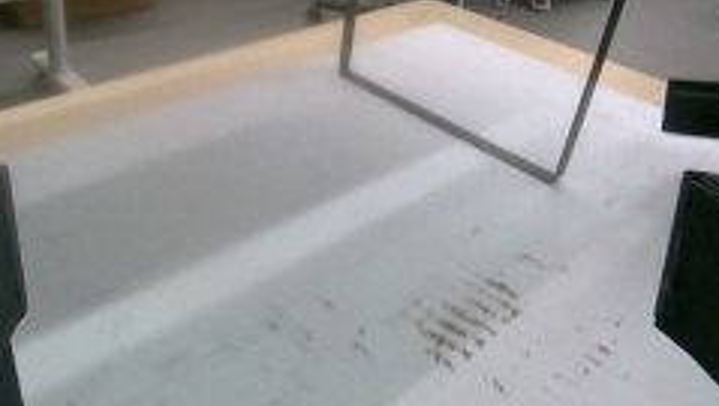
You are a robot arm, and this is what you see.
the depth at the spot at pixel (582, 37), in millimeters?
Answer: I'd say 2591 millimeters.
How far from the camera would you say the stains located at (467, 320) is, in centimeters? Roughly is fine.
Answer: I'd estimate 33 centimeters.
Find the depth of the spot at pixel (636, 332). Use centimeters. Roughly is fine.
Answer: The camera is 35 centimeters from the spot at pixel (636, 332).
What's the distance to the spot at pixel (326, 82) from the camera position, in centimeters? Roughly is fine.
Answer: Looks like 53 centimeters.
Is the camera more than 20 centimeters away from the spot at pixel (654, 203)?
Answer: Yes
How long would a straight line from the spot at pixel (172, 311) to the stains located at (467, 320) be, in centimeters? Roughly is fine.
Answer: Approximately 14 centimeters.
